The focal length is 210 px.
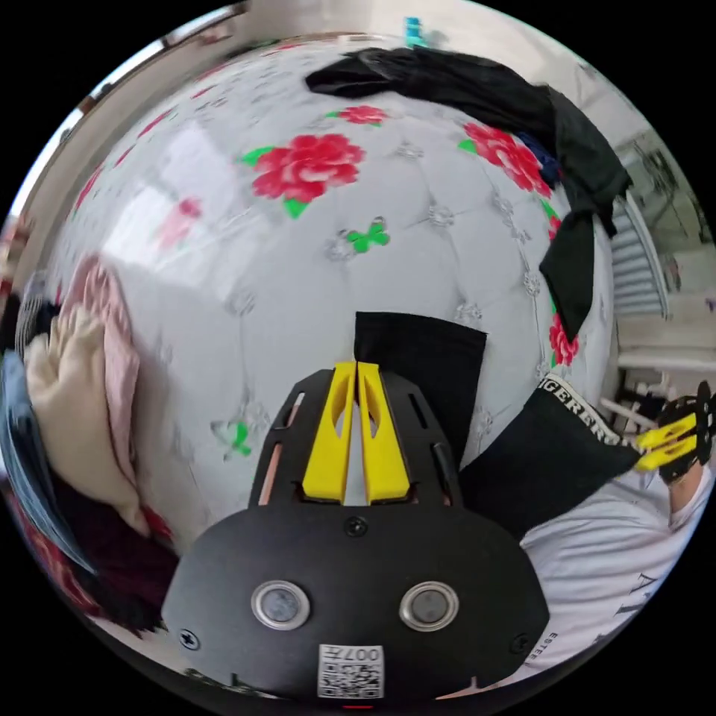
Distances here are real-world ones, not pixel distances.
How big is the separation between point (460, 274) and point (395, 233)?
0.073 metres

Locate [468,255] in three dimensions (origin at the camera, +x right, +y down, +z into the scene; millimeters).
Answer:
(109, -109, 178)

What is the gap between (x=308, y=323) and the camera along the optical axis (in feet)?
0.538

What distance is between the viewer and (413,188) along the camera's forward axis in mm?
169

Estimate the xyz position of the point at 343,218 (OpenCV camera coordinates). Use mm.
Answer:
(-16, -133, 165)

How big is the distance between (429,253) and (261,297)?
0.511ft

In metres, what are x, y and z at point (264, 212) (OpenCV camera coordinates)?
(-0.095, -0.150, 0.163)

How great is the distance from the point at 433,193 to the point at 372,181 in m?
0.066

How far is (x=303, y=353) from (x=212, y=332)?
87 millimetres

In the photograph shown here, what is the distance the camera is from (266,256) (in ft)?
0.529

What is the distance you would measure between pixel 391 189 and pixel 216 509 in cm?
37.0

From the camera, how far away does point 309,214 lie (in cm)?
16.4

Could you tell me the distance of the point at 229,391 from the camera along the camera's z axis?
15.8 cm

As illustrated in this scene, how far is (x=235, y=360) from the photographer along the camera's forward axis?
0.158 meters

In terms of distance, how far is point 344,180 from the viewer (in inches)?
6.55

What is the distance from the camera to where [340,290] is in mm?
168

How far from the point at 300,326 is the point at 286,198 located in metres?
0.138

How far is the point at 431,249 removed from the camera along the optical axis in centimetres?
17.4
